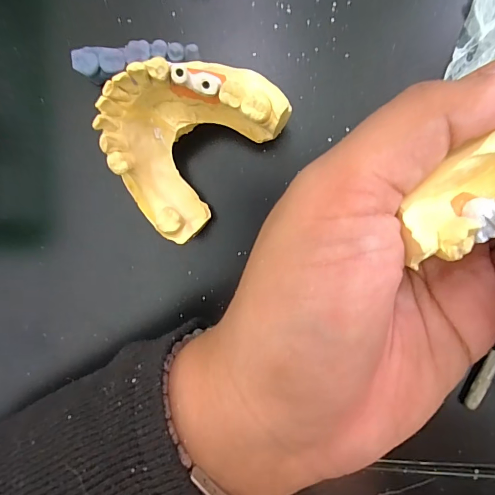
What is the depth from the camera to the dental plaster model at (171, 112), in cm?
13.9
